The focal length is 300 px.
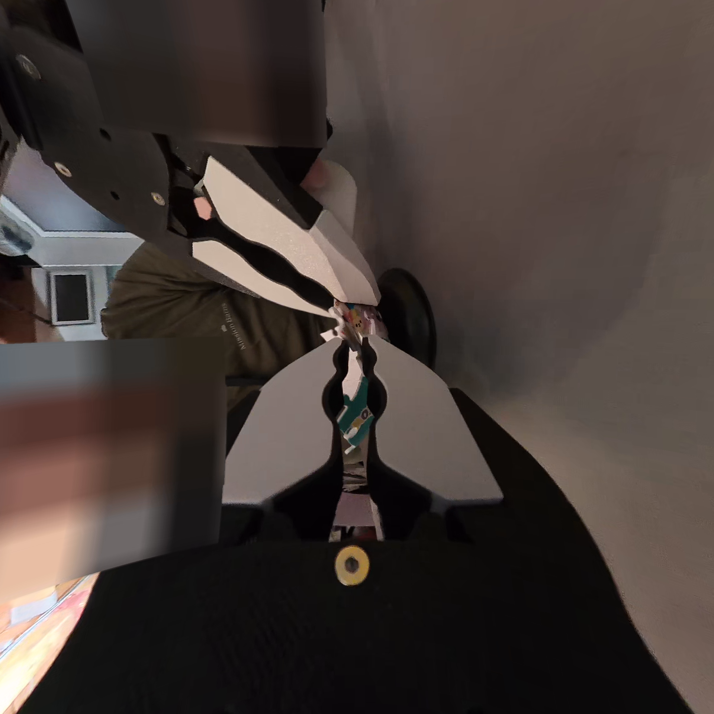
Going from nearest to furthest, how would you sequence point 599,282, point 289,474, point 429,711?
point 429,711 → point 289,474 → point 599,282

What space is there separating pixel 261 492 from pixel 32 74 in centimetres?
14.3

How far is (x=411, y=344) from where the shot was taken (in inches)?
7.14

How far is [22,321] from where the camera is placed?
3.099m

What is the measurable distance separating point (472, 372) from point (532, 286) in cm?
4.9

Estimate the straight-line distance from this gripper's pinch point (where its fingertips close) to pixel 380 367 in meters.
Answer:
0.042

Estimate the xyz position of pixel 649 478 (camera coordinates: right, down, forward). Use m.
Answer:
(0.083, 0.034, 0.085)

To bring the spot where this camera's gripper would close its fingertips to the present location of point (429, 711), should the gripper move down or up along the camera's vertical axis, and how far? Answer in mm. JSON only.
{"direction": "down", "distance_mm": 50}

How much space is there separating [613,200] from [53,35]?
164 mm

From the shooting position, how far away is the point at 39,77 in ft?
0.301

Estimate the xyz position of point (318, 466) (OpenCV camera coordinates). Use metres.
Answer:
(-0.009, 0.026, 0.071)

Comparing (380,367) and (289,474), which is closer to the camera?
(289,474)

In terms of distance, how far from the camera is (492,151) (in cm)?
11.9

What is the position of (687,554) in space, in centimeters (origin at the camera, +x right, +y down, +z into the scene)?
(8.7, 5.2, 7.9)

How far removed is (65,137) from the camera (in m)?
0.108

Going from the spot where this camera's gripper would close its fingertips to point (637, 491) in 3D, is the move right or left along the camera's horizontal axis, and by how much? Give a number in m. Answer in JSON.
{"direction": "right", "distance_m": 0.084}

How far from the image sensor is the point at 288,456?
0.243 ft

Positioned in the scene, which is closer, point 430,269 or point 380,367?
point 380,367

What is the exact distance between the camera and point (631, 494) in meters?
0.090

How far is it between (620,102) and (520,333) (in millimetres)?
70

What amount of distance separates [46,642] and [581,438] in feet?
15.717

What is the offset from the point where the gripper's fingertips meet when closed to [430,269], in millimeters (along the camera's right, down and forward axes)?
(42, -42, 21)

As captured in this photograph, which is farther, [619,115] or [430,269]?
[430,269]

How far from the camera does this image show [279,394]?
3.68 inches

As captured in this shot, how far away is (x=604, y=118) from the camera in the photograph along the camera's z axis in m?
0.084

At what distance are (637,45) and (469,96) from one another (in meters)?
0.063

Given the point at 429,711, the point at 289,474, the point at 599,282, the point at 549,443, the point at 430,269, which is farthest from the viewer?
the point at 430,269
